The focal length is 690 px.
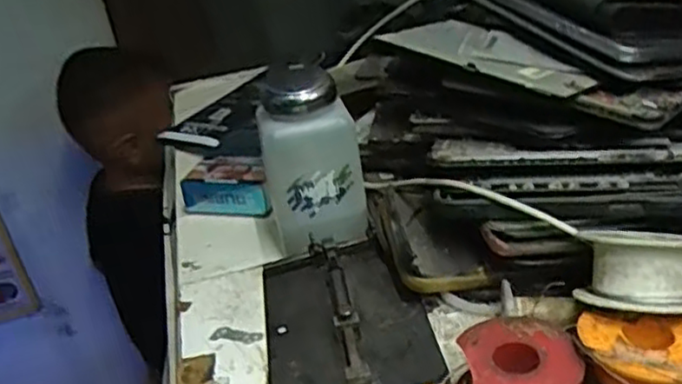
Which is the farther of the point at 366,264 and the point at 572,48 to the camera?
the point at 366,264

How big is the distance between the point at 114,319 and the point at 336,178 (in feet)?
4.219

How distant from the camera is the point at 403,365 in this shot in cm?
31.1

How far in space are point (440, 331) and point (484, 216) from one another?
0.197 feet

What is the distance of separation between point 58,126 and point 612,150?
118.3cm

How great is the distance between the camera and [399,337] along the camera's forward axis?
1.075 feet

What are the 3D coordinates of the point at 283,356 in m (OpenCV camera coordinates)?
(-0.027, 0.079, 0.330)

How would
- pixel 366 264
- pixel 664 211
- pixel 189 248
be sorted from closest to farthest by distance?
pixel 664 211, pixel 366 264, pixel 189 248

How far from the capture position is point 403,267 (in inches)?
13.45

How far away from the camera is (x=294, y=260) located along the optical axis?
0.392 m

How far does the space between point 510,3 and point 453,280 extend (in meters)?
0.165

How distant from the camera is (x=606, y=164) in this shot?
12.85 inches

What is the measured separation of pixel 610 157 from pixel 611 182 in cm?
1.3

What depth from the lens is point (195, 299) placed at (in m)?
0.388

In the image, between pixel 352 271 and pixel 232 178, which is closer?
pixel 352 271

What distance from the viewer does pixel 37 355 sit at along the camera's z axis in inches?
62.83

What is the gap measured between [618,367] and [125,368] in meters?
1.521

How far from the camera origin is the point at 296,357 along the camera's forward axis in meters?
0.327

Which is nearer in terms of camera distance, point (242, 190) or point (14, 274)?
point (242, 190)

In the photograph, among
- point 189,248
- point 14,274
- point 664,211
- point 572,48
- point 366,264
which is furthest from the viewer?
point 14,274

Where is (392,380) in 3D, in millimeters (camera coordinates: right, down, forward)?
(23, 83, 304)

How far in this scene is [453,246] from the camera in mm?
355

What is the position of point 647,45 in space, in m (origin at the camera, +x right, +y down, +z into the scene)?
(0.151, -0.072, 0.334)
